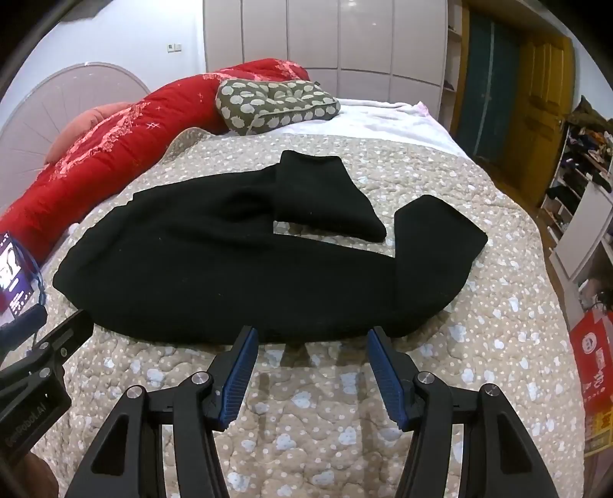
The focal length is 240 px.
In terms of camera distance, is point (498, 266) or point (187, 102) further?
point (187, 102)

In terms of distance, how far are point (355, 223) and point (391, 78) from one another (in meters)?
1.93

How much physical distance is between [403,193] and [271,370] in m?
0.29

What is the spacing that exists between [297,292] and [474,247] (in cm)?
18.9

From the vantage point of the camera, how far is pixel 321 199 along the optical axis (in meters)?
0.24

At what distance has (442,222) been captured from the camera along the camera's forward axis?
22.8cm

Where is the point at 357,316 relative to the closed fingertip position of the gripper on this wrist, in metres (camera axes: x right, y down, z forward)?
(0.035, -0.004, 0.041)

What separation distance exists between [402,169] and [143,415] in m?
0.45

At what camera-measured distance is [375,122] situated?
0.65 meters

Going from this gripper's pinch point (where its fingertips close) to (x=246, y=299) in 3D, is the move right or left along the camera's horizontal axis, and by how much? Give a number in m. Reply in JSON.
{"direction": "left", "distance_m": 0.049}

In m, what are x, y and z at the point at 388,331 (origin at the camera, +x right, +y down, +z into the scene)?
(0.059, 0.043, 0.161)

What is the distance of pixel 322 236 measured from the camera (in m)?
0.25

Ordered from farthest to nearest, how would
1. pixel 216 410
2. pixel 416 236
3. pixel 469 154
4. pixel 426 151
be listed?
pixel 469 154, pixel 426 151, pixel 416 236, pixel 216 410

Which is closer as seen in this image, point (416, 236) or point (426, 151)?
point (416, 236)

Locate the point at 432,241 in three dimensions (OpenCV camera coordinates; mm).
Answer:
(122, -29, 207)

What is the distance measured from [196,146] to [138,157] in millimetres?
159

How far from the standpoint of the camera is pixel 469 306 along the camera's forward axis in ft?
0.59

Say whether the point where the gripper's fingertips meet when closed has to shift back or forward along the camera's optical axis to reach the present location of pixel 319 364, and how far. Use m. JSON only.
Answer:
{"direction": "forward", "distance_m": 0.029}

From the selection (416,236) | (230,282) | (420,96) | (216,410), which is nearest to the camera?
(216,410)

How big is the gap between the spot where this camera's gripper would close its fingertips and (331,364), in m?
0.04

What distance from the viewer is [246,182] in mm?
276

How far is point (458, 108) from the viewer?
5.424 feet

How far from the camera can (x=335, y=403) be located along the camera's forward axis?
138 millimetres

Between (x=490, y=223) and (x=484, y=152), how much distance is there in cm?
304.8

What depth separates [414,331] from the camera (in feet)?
0.56

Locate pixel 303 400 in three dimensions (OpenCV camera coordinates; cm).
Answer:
(-0.3, 8.5, 14.0)

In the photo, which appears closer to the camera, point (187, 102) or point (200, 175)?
point (200, 175)
